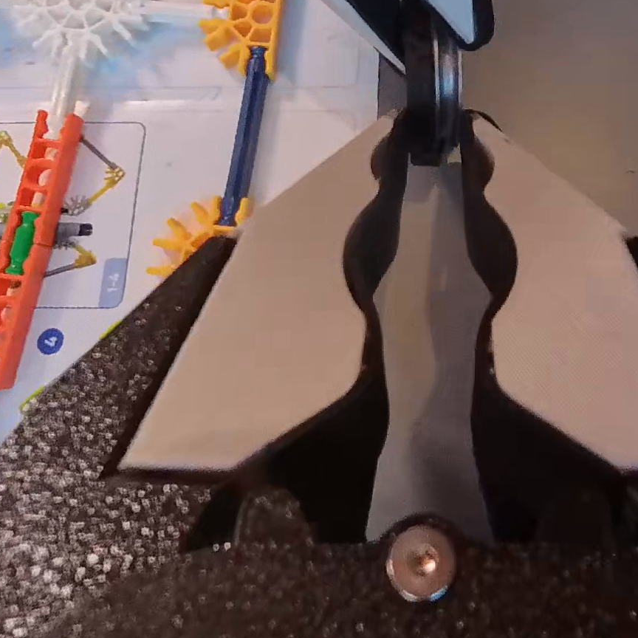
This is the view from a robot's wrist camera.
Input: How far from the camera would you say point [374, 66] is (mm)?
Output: About 170 millimetres from the camera.
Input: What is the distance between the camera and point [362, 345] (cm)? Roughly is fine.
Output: It's roughly 8 centimetres from the lens.
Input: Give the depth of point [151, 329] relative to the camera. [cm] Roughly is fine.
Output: Point [151, 329] sits about 9 centimetres away.
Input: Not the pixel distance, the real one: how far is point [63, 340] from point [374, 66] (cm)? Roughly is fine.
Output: roughly 12 centimetres
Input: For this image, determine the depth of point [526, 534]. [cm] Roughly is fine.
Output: I'd say 16 centimetres.
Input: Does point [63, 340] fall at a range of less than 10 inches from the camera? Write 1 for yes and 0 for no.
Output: 1
